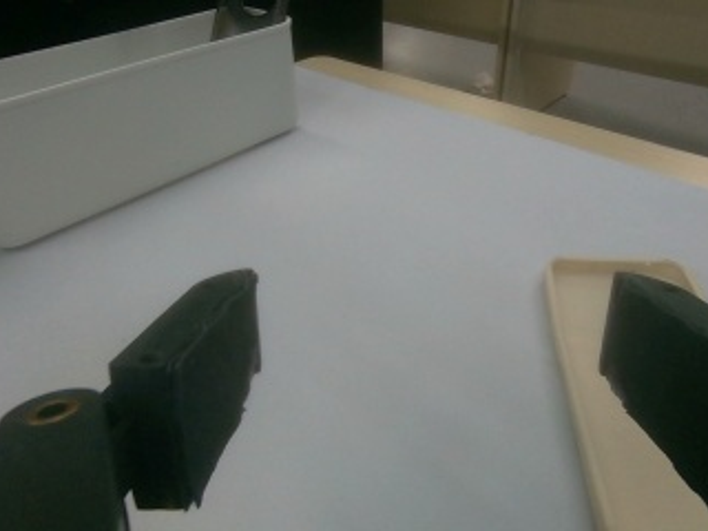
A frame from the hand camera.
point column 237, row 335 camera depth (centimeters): 8
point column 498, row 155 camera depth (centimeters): 40
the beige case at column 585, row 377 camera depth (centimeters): 22
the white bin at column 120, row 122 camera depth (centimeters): 34
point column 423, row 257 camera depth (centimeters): 30
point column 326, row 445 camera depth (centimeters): 21
